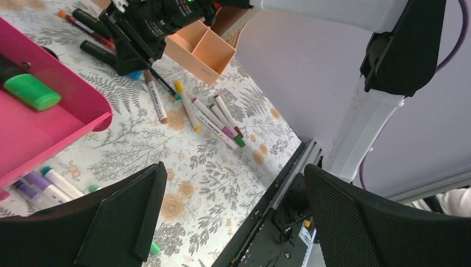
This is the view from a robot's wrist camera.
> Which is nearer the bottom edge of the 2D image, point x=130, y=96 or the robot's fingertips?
The robot's fingertips are closer to the bottom edge than point x=130, y=96.
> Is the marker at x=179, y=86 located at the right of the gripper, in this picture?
No.
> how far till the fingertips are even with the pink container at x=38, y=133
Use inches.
I'd say 2.1 inches.
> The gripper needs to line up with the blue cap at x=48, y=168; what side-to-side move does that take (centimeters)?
Estimate: 23.1 centimeters left.
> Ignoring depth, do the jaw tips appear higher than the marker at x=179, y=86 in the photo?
No.
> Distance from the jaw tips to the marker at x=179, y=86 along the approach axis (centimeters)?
Approx. 33.1 centimeters.
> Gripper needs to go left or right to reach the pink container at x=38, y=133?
left
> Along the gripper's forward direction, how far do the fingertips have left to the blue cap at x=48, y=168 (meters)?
That'd be 0.075 meters.
